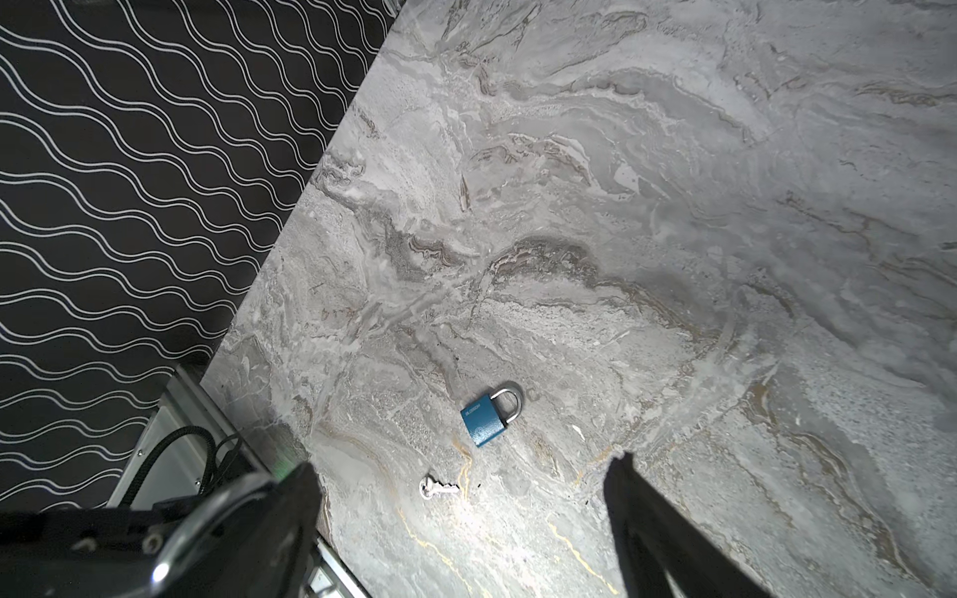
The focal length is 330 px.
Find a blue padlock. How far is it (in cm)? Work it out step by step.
Position in the image: (480, 416)
Endpoints: (467, 429), (522, 397)
Size in pixels = √((522 − 467)² + (429 − 397)²) = 64 px
Actual size ≈ 6.2 cm
Depth = focal length × actual size / size in pixels = 330 × 6.2 / 64 = 32.0 cm
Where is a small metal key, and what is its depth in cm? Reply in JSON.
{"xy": [430, 487], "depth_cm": 34.5}
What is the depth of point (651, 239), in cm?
32.7
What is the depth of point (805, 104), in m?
0.31
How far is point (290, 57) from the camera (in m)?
0.54
